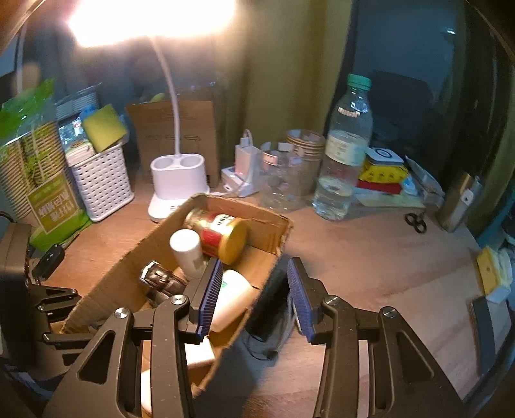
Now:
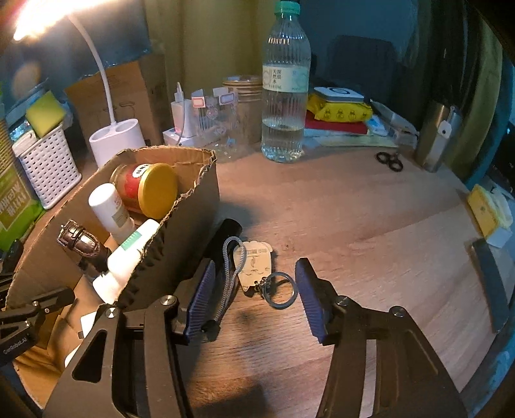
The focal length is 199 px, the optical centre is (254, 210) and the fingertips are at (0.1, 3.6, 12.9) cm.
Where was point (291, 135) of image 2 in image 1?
[342, 198]
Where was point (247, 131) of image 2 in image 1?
[301, 185]
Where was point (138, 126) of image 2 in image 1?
[203, 164]
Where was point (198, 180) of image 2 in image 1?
[281, 247]
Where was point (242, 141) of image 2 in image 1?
[296, 194]
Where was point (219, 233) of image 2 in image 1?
[283, 285]
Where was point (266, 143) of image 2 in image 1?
[317, 200]
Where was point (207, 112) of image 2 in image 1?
[277, 170]
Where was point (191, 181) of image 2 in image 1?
[264, 238]
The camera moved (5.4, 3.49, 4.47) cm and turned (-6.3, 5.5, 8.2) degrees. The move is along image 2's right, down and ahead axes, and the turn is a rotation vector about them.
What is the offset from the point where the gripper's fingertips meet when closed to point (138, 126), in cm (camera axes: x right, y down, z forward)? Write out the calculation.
Same point in image 1: (203, 164)
Lens distortion: too large to triangulate
Depth by eye ≈ 24.6 cm
Right of the camera ≈ -17.7 cm
Down from the camera ≈ -12.8 cm
Offset = (right, down, depth) - fingertips = (-17.7, -12.8, 24.6) - (0.1, 3.6, 12.9) = (-17.8, -16.4, 11.7) cm
If I closed now, would that point be between the fingertips? no
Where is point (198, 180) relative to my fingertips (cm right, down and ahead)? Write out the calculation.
Same point in image 1: (281, 247)
Lens distortion: small
With the camera's turn undone = (281, 247) rotated by (6.3, -5.5, -8.2) degrees = (265, 222)
Shift in x = 265 - 198 = 67 px
Pixels from centre = 265 - 254 = 11 px
Depth = (focal length × move right - pixels from centre × move ahead) / shift = (199 × 5.4 - 11 × 4.47) / 67 = (1074.6 - 49.17) / 67 = 1025.43 / 67 = 15.3 cm
Right of the camera ≈ -4.4 cm
Down from the camera ≈ -2.4 cm
Offset = (right, down, depth) - fingertips = (-4.4, -2.4, 15.3) - (0.1, 3.6, 12.9) = (-4.5, -6.0, 2.4) cm
If I closed now, would that point be between the fingertips? no
